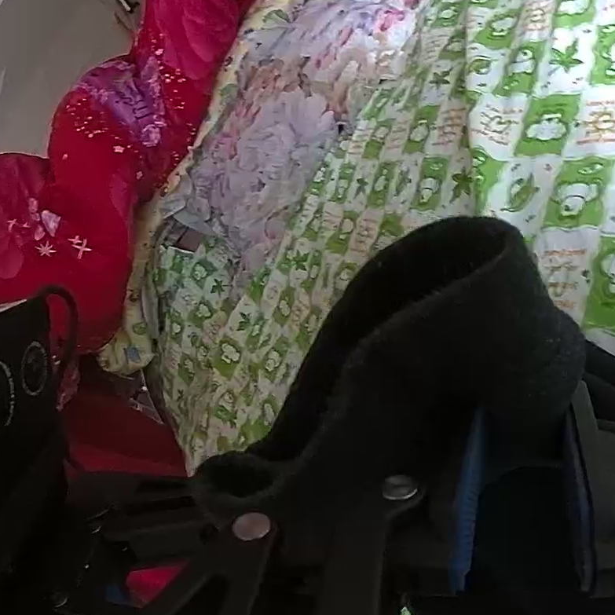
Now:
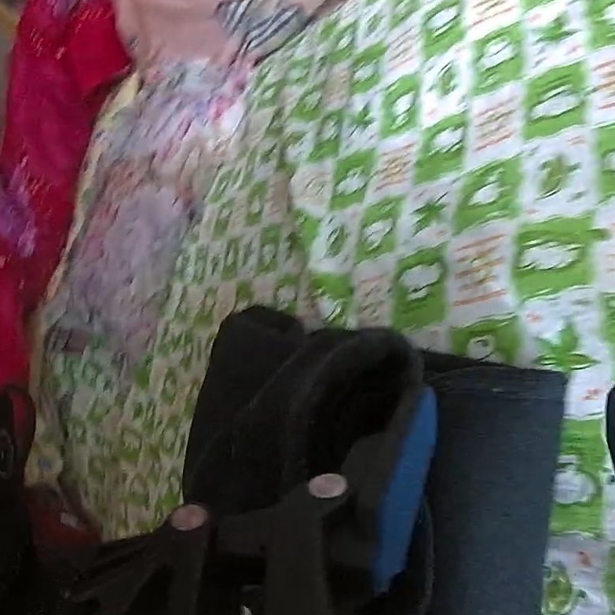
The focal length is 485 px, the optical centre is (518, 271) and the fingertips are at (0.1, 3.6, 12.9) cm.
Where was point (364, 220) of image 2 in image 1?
[561, 177]
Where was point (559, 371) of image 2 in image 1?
out of view
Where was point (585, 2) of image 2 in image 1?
out of view
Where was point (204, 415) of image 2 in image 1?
[316, 354]
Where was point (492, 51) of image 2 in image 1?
out of view
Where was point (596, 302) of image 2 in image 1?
out of view
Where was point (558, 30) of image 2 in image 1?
out of view
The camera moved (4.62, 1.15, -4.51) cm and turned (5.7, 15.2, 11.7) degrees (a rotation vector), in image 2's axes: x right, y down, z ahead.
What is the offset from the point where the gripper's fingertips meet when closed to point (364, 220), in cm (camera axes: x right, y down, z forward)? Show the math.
In image 1: (561, 177)
Lens distortion: too large to triangulate
Estimated depth ≈ 30.6 cm
Right of the camera ≈ -10.1 cm
Down from the camera ≈ -3.4 cm
Offset = (right, down, depth) - fingertips = (-10.1, -3.4, 30.6) - (0.1, 3.6, 12.9) = (-10.2, -7.0, 17.7) cm
Would the fingertips close on that exact spot? no
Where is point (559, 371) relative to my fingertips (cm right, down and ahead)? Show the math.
In image 1: out of view, so can't triangulate
Estimated depth ≈ 17.6 cm
Right of the camera = (x - centre x) · depth / focal length = (559 - 518) · 17.6 / 485 = 1.5 cm
Down from the camera = (y - centre y) · depth / focal length = (371 - 271) · 17.6 / 485 = 3.6 cm
Offset = (right, down, depth) - fingertips = (1.5, 3.6, 17.6) - (0.1, 3.6, 12.9) = (1.4, 0.0, 4.7) cm
Would the fingertips close on that exact spot? no
